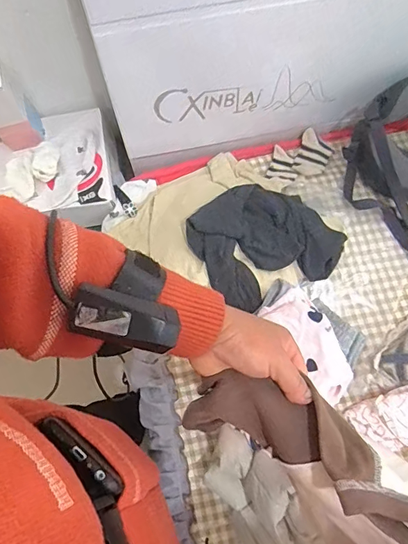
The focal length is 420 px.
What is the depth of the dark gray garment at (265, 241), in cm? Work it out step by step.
Edge pixels: (225, 300), (344, 234)
Actual size ≈ 24.1 cm
Apparent size = √((344 - 225)² + (300 - 234)²) = 136 px
Distance = focal length · actual size / apparent size = 420 · 24.1 / 136 = 74.4 cm
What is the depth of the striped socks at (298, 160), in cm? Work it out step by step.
Edge pixels: (265, 177), (328, 145)
Actual size ≈ 14.5 cm
Apparent size = √((328 - 265)² + (177 - 145)²) = 71 px
Distance = focal length · actual size / apparent size = 420 · 14.5 / 71 = 85.8 cm
